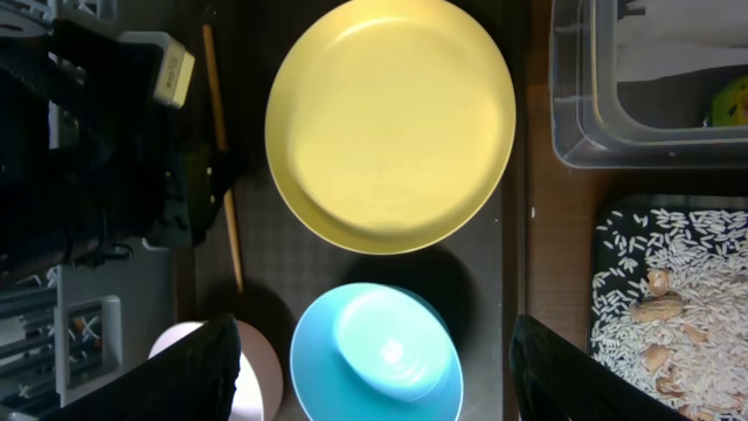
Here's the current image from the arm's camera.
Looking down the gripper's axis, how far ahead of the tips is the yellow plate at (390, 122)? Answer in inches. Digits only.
8.3
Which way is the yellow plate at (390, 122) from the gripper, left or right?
right
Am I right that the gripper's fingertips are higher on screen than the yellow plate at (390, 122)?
no
